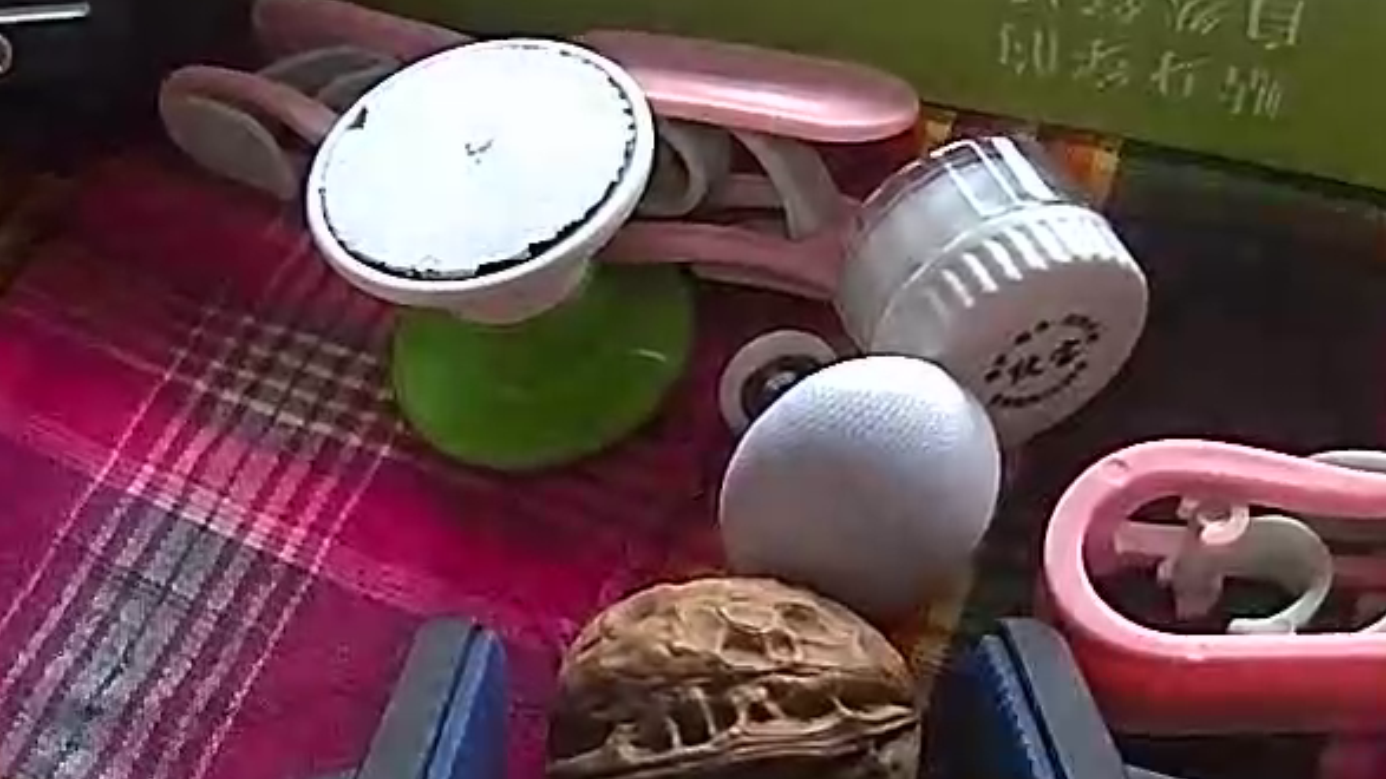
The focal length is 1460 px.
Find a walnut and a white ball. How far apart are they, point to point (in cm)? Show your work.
Walnut: at (728, 721), depth ≈ 10.8 cm
White ball: at (858, 487), depth ≈ 12.1 cm
Gap in the image plane ≈ 2.0 cm
Depth gap = 12.1 − 10.8 = 1.3 cm
Total distance = √(gap in the image plane² + depth gap²) = √(2.0² + 1.3²) = 2.4 cm
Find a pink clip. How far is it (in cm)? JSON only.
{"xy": [1266, 520], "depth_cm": 12.0}
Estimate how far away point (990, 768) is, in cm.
10.7
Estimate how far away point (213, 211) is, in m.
0.181
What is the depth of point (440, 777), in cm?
9.9
